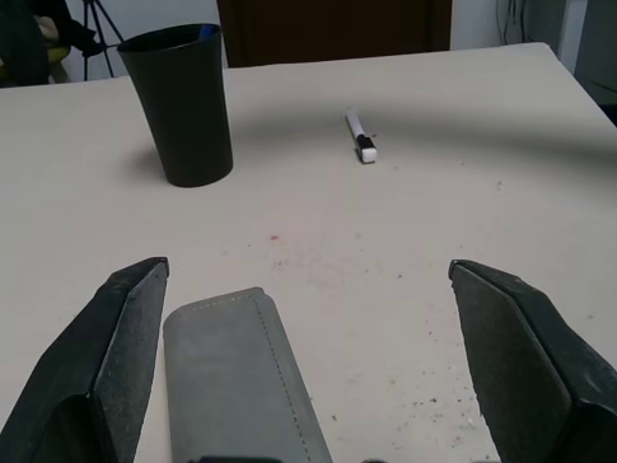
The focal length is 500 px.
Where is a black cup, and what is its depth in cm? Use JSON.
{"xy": [172, 62], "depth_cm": 35.0}
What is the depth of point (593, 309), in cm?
24.1
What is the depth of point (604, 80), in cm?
171.5
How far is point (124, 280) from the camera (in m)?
0.10
